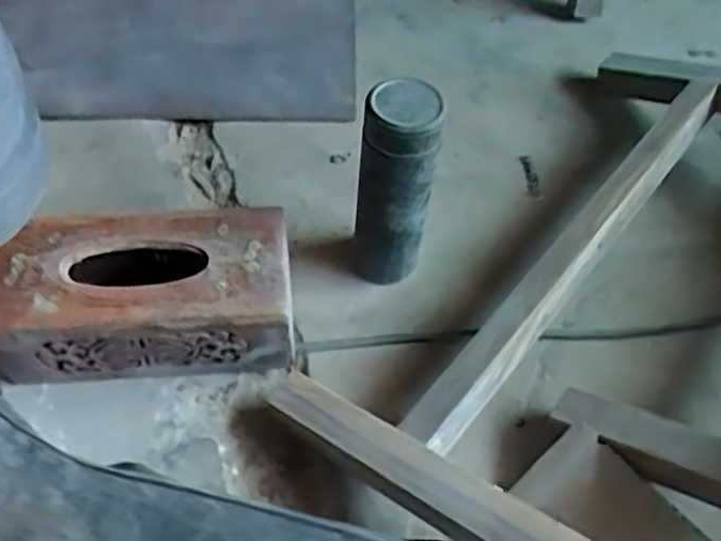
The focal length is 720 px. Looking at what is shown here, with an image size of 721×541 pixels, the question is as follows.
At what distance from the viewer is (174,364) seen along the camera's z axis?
0.670 meters

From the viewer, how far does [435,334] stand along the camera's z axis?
72.3 cm

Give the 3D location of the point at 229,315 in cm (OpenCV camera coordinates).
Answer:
(-11.2, 3.9, 61.4)

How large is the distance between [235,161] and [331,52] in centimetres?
19.7

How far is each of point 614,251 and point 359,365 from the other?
30.6 cm

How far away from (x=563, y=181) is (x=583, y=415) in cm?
33.7

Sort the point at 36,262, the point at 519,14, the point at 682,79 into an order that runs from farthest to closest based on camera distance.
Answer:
the point at 519,14 → the point at 682,79 → the point at 36,262

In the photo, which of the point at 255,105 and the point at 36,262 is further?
the point at 255,105

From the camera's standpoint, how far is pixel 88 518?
0.222 m

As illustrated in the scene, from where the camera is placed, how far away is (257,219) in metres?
0.673

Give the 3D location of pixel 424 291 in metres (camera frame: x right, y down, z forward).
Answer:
(0.067, 0.022, 0.760)

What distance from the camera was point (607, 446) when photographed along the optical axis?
0.620 m

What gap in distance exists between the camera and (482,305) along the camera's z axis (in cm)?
72.7

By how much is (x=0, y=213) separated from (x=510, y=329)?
48.0 centimetres

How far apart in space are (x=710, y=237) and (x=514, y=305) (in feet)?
1.020

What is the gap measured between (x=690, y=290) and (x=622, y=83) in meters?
0.354

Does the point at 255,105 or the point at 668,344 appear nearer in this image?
the point at 668,344

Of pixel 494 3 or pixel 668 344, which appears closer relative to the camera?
pixel 668 344

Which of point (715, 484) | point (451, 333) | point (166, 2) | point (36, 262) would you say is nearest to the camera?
point (715, 484)

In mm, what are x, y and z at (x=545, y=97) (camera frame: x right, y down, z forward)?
(261, -244, 1023)

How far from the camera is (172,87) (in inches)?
34.48

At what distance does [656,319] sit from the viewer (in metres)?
0.766

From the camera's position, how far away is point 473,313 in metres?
0.726
